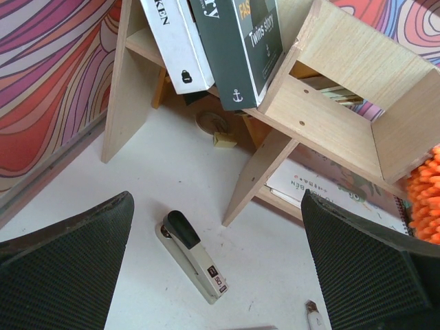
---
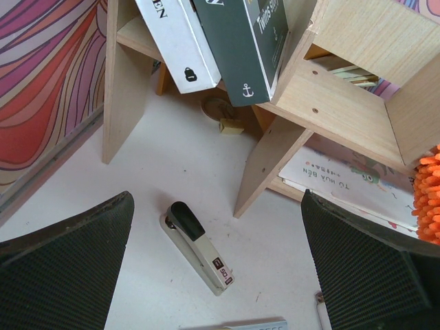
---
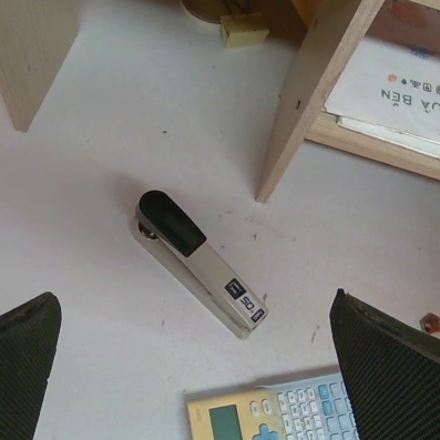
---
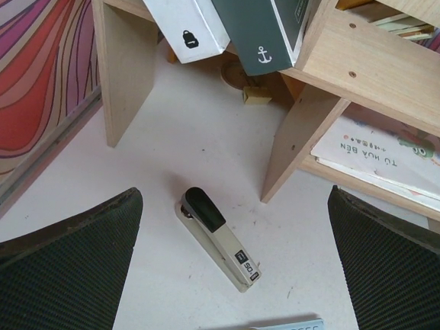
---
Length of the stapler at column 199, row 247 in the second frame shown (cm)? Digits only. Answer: 14.2
